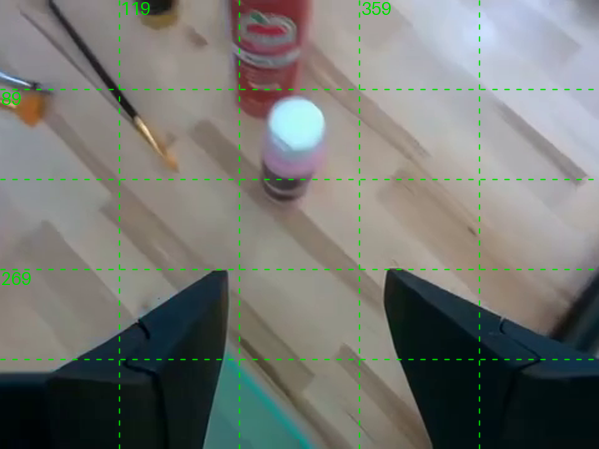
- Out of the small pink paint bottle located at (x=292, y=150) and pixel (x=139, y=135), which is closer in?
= small pink paint bottle located at (x=292, y=150)
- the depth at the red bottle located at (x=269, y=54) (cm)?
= 22.3
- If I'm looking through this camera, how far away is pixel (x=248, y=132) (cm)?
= 29.8
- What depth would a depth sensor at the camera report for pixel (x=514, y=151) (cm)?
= 31.5
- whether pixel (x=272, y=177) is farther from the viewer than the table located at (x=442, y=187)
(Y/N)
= N
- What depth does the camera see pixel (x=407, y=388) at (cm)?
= 27.2
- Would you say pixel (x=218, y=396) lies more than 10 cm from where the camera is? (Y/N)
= Y
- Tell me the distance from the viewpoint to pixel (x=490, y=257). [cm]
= 29.6
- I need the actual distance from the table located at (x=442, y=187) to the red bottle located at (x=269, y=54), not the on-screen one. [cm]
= 16.0
